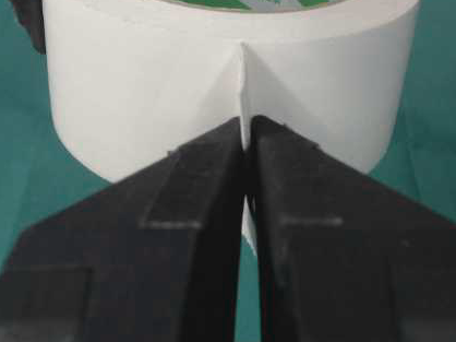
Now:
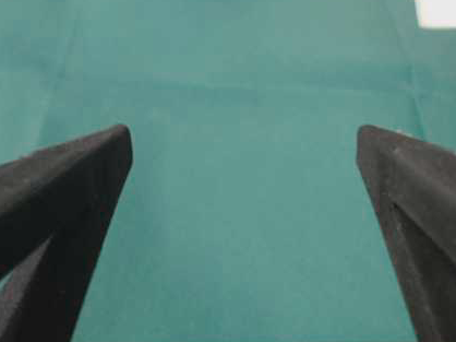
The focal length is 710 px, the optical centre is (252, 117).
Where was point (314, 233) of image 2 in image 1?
hidden
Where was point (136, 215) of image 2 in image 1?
hidden
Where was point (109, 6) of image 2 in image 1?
hidden
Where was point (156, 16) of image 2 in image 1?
hidden
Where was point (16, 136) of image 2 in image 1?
[1, 182]
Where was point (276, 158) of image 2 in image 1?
hidden
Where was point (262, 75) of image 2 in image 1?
hidden
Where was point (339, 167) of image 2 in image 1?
hidden
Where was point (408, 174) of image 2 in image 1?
on the gripper
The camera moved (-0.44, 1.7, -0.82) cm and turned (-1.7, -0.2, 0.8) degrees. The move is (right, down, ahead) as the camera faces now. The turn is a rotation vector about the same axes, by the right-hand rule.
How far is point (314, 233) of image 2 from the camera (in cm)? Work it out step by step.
In image 1: hidden, so can't triangulate
Depth by eye ≈ 38.8 cm
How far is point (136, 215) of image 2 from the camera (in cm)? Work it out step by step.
In image 1: hidden, so can't triangulate
Depth by eye ≈ 38.8 cm
